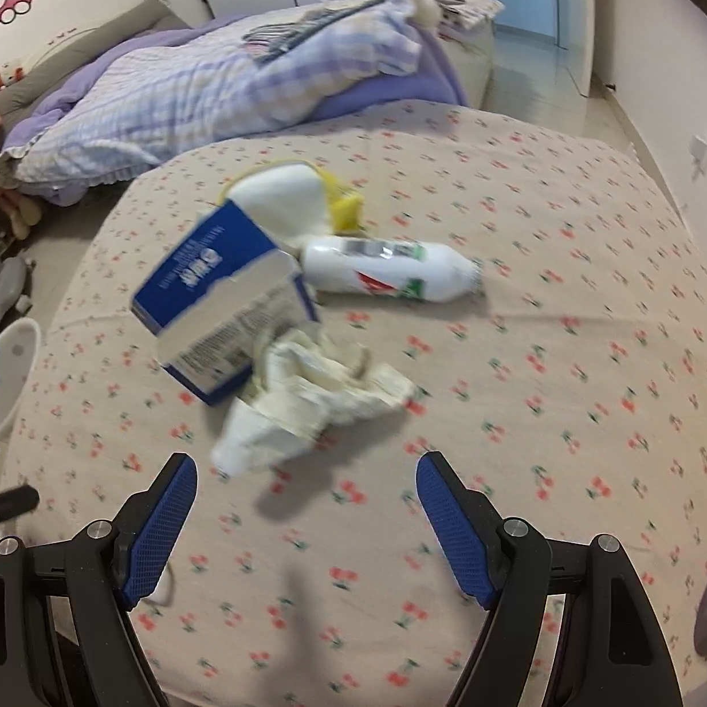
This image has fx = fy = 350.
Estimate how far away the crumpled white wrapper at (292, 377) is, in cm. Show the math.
Real size ≈ 5.3 cm
Endpoints: (275, 340), (319, 435)
Size in the image = √((319 - 275)² + (435 - 340)²) = 105 px
Depth = focal length × real size / size in the image = 350 × 5.3 / 105 = 17.7 cm
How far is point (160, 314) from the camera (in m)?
0.214
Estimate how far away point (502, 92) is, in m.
1.026
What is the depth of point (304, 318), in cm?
20.8
